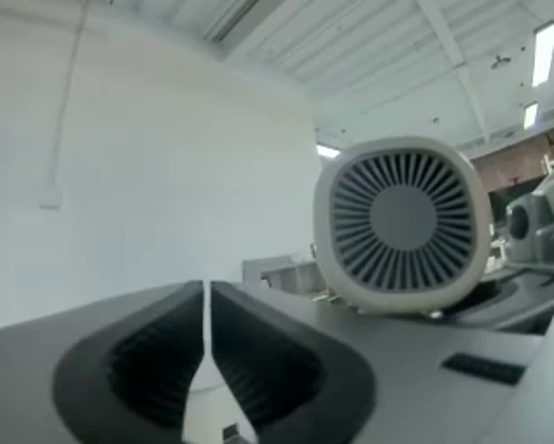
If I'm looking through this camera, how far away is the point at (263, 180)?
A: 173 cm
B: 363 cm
A: 173 cm
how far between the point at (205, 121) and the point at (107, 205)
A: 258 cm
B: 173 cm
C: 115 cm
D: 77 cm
D: 77 cm
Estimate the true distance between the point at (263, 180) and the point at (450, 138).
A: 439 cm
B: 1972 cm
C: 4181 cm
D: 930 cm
A: 439 cm
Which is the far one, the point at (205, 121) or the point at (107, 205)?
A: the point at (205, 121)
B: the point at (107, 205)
A: the point at (205, 121)
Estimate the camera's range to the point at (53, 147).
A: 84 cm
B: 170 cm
A: 84 cm
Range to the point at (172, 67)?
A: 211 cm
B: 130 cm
B: 130 cm
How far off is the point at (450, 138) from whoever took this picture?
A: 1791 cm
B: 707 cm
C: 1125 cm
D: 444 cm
D: 444 cm
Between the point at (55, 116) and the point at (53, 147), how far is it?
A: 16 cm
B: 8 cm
A: 16 cm
